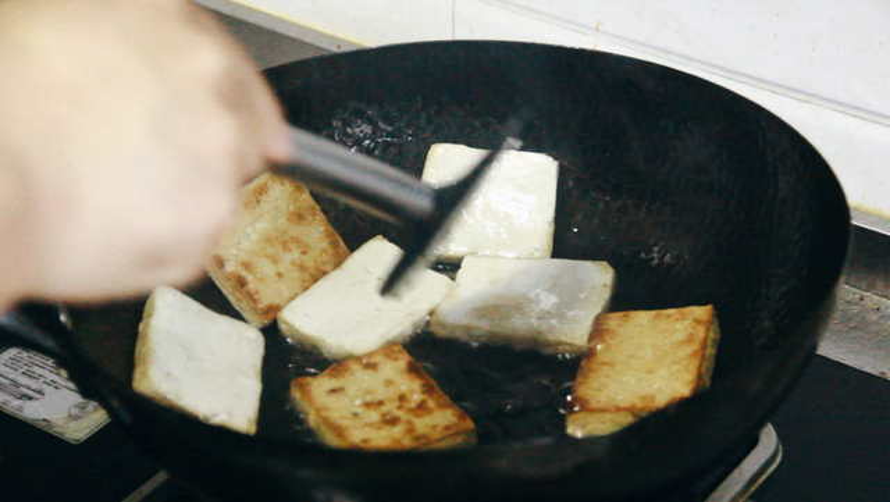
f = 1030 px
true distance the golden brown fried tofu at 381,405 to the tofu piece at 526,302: 9.0 centimeters
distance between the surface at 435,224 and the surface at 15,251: 16.8 centimeters
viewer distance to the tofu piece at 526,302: 46.6 centimeters
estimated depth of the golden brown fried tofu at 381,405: 41.3 centimeters
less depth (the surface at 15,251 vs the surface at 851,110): the surface at 15,251
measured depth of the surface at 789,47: 48.2 centimeters
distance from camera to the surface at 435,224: 43.8 centimeters
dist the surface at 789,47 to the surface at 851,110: 4.1 centimeters
